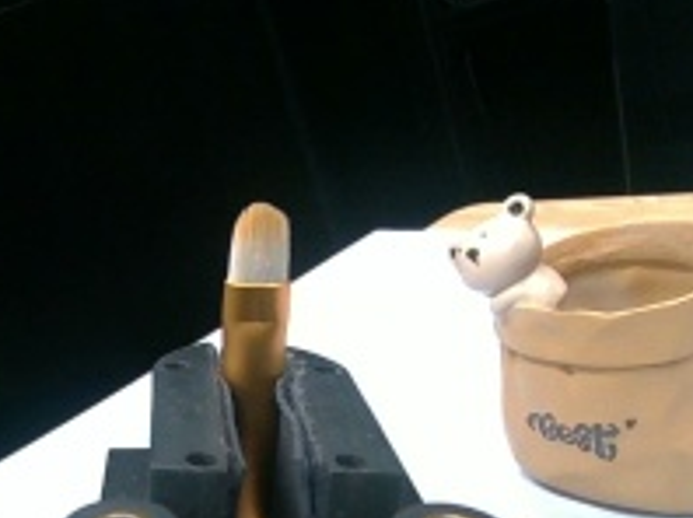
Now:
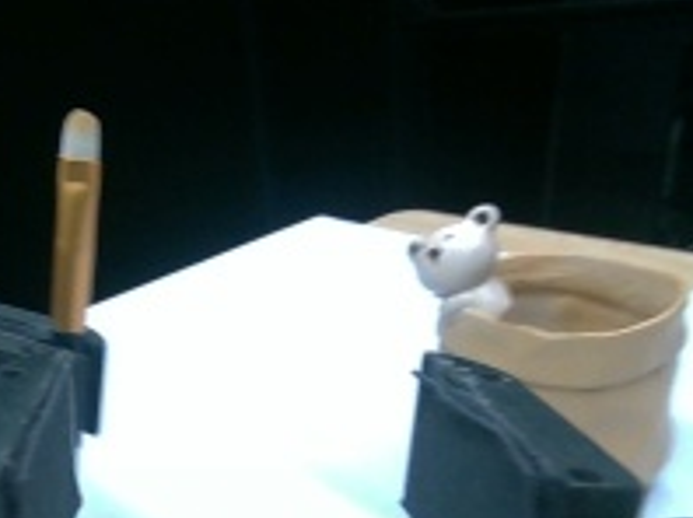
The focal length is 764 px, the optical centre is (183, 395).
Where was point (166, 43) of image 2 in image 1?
[202, 93]
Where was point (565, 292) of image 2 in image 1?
[630, 263]
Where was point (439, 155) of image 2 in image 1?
[499, 140]
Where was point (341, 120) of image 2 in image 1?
[390, 128]
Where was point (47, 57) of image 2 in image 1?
[91, 132]
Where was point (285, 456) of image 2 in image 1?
hidden
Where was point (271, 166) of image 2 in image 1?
[328, 187]
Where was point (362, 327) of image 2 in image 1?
[432, 335]
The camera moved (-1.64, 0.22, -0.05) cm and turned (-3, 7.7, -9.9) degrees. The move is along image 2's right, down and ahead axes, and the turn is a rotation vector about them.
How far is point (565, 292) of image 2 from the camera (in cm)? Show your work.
In image 1: (630, 263)
Lens distortion: small
Without the rotation = (630, 263) rotated by (3, -7.7, 9.9) degrees = (523, 298)
Disparity in x = 523 - 565 = -42 px
Pixels from centre = 523 - 183 = 340 px
Depth = (focal length * move right - pixels from centre * move ahead) / disparity = (764 * (-1.64) - 340 * (-0.05)) / (-42) = (-1252.96 - (-17)) / (-42) = -1235.96 / (-42) = 29.4 cm
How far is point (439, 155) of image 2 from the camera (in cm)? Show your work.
In image 1: (499, 140)
Lens distortion: small
Without the rotation = (499, 140) rotated by (3, -7.7, 9.9) degrees = (430, 157)
Disparity in x = 430 - 439 = -9 px, too small to triangulate
Depth by eye ≈ 145.9 cm
